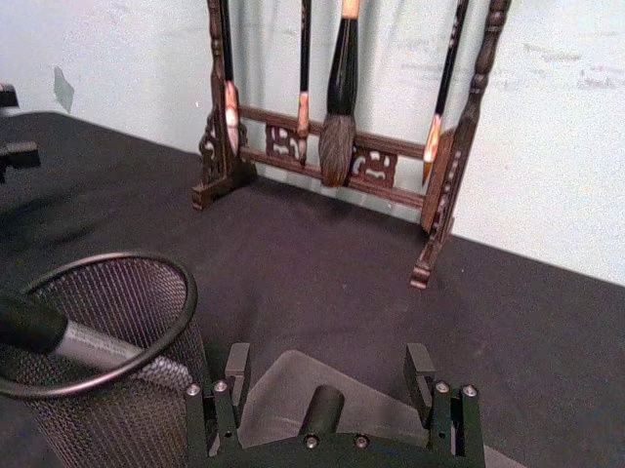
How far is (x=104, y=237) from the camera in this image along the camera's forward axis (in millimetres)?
381

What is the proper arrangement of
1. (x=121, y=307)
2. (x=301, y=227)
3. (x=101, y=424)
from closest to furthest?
(x=101, y=424) < (x=121, y=307) < (x=301, y=227)

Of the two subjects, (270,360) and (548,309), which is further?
(548,309)

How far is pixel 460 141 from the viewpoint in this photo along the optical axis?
29.8 centimetres

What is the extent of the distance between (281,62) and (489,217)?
0.896ft

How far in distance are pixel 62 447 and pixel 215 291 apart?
0.166 m

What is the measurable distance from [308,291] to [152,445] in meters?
0.172

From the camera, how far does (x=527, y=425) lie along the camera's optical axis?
0.749ft

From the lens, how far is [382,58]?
35.9cm

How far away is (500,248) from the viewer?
38.2 centimetres

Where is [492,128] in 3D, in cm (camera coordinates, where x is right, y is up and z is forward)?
(16.1, 9.4, 33.7)

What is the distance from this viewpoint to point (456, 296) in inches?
12.67

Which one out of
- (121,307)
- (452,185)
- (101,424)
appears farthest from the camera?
(452,185)

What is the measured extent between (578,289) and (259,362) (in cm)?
28.0

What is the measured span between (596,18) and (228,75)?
0.298m

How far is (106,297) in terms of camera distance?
0.699 ft

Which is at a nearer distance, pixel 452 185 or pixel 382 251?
pixel 452 185

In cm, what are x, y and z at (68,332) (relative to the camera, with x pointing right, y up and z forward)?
(-10.7, -4.4, 16.9)

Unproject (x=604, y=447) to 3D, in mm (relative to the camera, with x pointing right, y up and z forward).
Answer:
(169, -122, 219)

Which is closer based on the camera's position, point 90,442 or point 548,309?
point 90,442

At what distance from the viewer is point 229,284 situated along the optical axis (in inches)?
12.93

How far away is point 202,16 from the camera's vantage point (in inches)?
17.75

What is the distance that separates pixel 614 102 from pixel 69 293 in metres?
0.386
